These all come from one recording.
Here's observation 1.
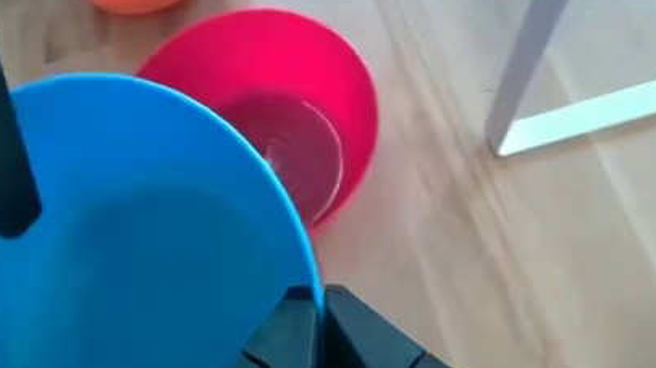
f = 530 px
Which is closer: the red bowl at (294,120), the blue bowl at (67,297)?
the blue bowl
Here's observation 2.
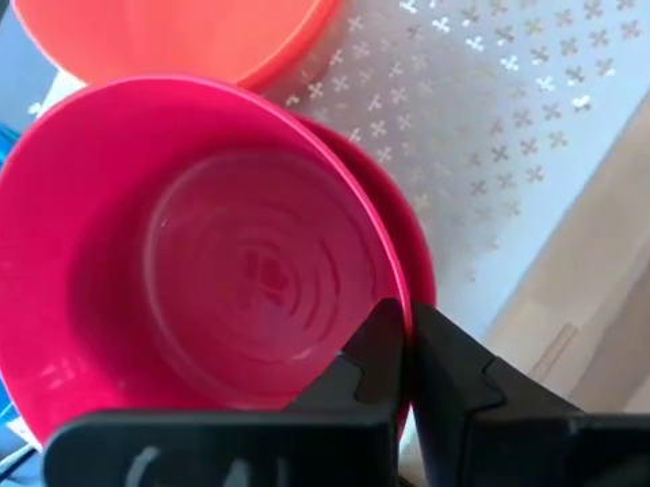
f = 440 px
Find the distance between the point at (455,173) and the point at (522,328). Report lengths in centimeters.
roughly 18.7cm
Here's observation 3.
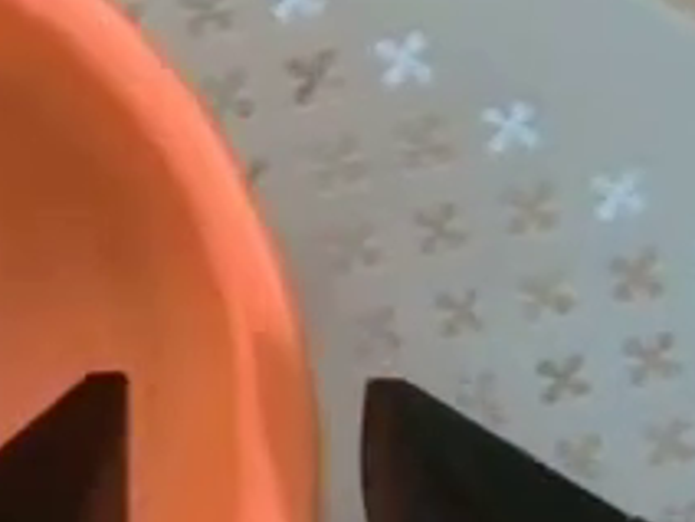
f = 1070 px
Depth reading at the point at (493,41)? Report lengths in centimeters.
roughly 14.4cm
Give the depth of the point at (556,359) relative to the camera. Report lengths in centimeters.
roughly 14.9cm
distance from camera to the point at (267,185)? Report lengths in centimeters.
roughly 14.3cm
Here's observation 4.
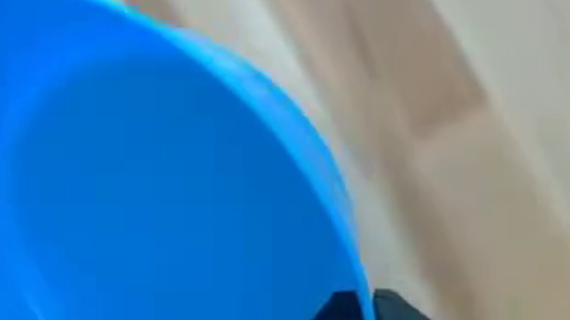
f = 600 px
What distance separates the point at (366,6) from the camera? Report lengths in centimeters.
roughly 18.6cm
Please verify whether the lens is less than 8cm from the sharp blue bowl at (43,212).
nope
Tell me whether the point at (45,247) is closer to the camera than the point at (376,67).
yep
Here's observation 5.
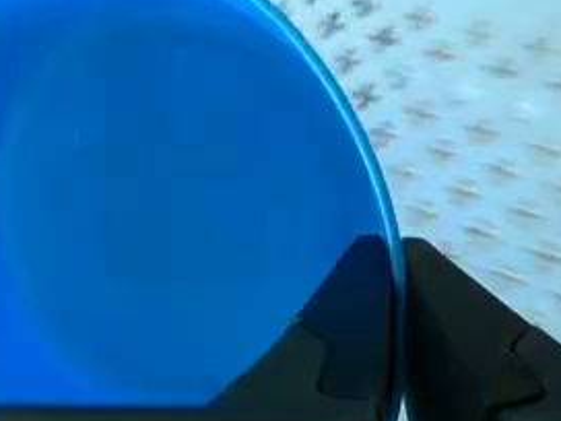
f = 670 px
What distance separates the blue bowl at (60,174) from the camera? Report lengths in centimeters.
roughly 14.9cm
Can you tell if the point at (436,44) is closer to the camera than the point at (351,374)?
nope
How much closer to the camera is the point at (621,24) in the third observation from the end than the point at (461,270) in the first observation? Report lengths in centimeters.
9.1cm
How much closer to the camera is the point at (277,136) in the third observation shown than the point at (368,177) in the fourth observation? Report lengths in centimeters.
4.0cm
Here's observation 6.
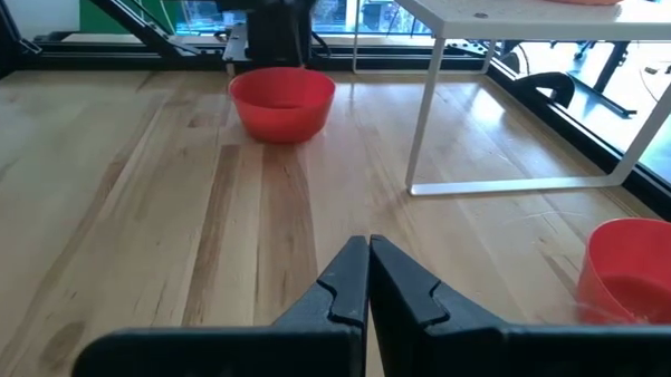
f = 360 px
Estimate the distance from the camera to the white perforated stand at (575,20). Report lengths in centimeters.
roughly 25.9cm
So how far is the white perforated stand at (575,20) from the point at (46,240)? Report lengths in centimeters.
roughly 42.4cm
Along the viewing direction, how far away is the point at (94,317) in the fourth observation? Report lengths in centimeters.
roughly 13.4cm
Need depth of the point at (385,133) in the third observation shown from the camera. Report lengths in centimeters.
roughly 14.4cm
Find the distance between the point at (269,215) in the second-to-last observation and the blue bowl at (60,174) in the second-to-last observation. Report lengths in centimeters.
roughly 4.8cm
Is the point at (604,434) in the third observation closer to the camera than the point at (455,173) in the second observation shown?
yep
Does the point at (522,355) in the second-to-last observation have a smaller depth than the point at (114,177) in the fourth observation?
yep
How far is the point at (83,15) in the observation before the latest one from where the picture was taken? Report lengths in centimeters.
roughly 13.0cm
